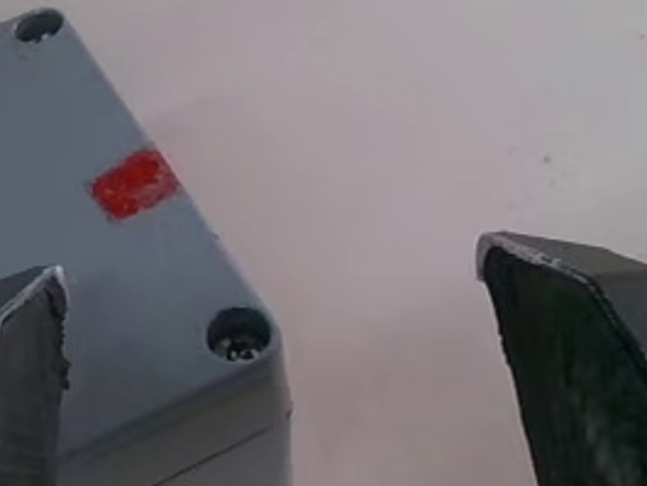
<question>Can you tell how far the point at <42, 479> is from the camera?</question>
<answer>~9.2 cm</answer>
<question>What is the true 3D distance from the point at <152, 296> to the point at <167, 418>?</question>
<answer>~1.6 cm</answer>
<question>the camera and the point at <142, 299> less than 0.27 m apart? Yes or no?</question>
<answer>Yes</answer>
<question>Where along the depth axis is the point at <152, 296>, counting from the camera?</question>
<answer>~11.4 cm</answer>
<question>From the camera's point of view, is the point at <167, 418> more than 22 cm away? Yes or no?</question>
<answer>No</answer>
